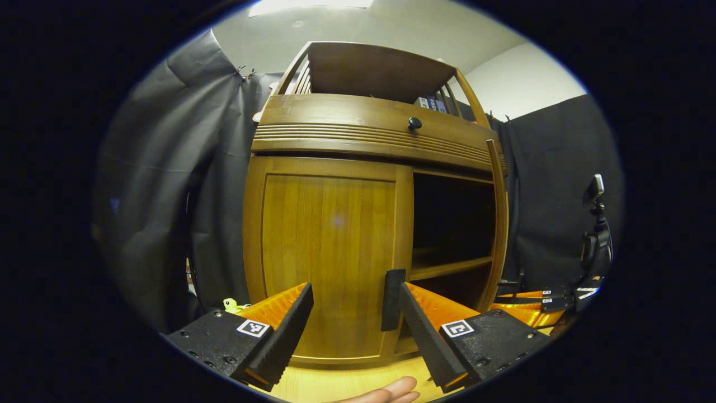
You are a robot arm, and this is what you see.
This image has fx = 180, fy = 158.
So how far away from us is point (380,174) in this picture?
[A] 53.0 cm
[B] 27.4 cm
[B] 27.4 cm
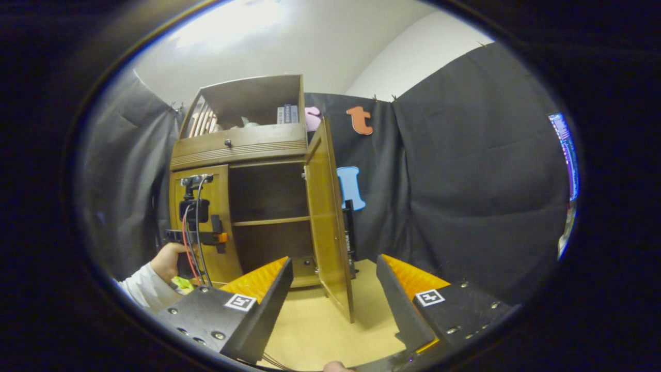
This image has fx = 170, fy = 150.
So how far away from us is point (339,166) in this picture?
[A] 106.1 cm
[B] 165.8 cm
[A] 106.1 cm
